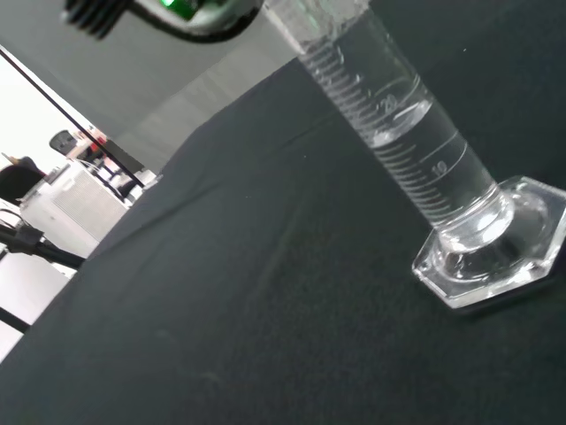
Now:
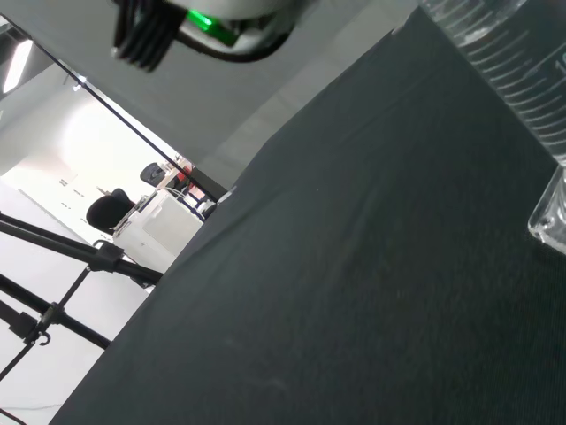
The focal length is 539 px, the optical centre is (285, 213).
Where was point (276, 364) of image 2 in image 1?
[210, 359]
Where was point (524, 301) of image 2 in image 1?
[405, 323]
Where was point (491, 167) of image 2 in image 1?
[392, 207]
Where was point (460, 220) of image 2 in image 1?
[365, 249]
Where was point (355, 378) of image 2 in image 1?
[279, 375]
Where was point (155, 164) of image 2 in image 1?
[66, 131]
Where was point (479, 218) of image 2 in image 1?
[380, 250]
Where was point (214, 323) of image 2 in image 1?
[147, 316]
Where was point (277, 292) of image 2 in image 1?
[209, 293]
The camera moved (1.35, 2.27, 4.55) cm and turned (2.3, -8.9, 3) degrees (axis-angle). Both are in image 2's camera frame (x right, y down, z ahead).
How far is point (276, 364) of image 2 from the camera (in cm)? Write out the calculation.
In image 1: (210, 359)
Lens distortion: small
Corrected for the turn = (210, 359) rotated by (-2.3, 8.9, -3) degrees = (302, 383)
Shift in x = 302 - 276 = 26 px
Pixels from centre = 302 - 285 = 17 px
Depth = (focal length × move right - pixels from centre × move ahead) / shift = (539 × 1.35 - 17 × 4.55) / 26 = (727.65 - 77.35) / 26 = 650.3 / 26 = 25.0 cm
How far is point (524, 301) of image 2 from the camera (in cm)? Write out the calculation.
In image 1: (405, 323)
Lens distortion: small
Corrected for the turn = (405, 323) rotated by (-2.3, 8.9, -3) degrees = (505, 343)
Shift in y = 343 - 301 = 42 px
Pixels from centre = 343 - 213 = 130 px
Depth = (focal length × move down - pixels from centre × move ahead) / shift = (539 × 2.27 - 130 × 4.55) / 42 = (1223.53 - 591.5) / 42 = 632.03 / 42 = 15.0 cm
